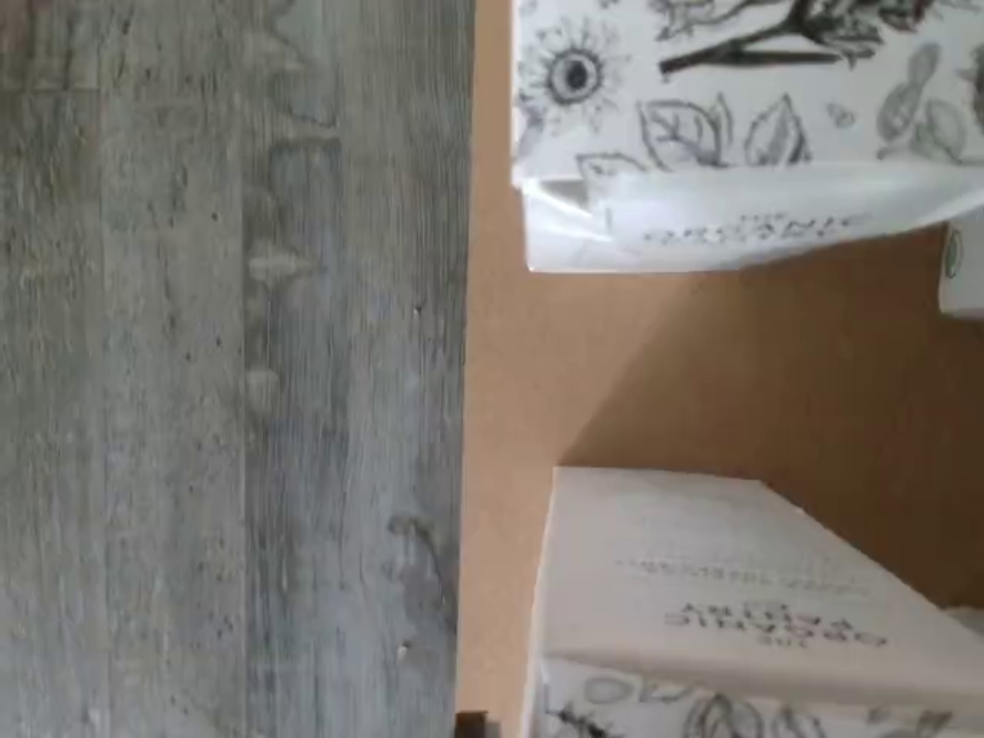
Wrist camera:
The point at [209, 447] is 0.0 inches above the floor.
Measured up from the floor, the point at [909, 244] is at 3.1 inches.
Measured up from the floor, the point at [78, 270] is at 0.0 inches.
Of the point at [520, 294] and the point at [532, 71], the point at [520, 294] is lower.
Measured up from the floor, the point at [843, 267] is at 3.1 inches.
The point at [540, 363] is 2.8 inches above the floor.
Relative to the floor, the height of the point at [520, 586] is 2.9 inches.
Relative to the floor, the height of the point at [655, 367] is 2.9 inches.
